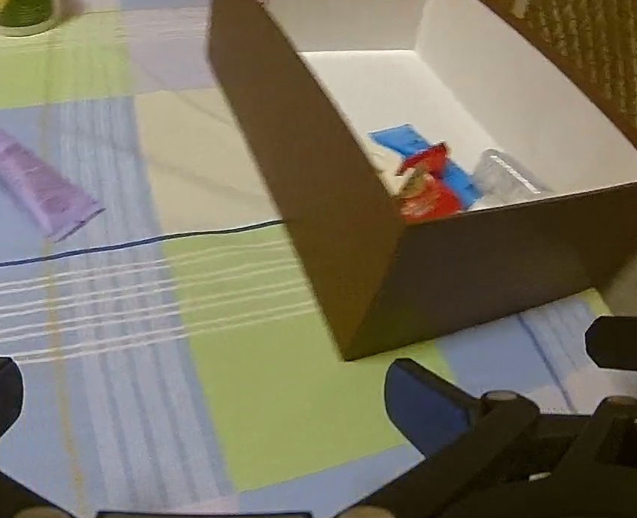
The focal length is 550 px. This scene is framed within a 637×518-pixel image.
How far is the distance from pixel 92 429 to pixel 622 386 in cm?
35.0

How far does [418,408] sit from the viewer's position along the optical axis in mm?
122

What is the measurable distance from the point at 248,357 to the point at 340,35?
1.219 ft

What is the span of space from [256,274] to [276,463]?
0.125 m

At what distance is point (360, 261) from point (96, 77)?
32.5 centimetres

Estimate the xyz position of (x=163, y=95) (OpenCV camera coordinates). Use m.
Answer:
(-0.132, -0.143, 0.454)

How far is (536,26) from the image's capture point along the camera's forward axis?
845 millimetres

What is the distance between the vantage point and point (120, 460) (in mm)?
253

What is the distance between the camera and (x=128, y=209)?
14.23 inches

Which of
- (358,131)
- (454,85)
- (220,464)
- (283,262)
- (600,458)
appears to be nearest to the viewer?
(600,458)

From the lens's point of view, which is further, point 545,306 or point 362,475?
point 545,306

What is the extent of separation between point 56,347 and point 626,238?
0.386 meters

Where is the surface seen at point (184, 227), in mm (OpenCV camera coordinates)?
(-89, -21, 363)

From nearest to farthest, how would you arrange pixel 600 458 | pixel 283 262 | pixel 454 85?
pixel 600 458 < pixel 283 262 < pixel 454 85

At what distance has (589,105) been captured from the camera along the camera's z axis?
39.1cm

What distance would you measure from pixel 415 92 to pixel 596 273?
0.257m

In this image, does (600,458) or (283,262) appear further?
(283,262)

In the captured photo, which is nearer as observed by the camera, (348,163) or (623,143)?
(348,163)

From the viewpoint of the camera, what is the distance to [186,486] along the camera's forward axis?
25.4cm

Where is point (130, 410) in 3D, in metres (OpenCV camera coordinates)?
(-0.096, 0.081, 0.273)

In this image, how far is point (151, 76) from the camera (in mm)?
469

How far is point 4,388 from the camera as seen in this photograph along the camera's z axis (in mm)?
109

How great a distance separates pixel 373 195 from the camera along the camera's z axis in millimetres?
256
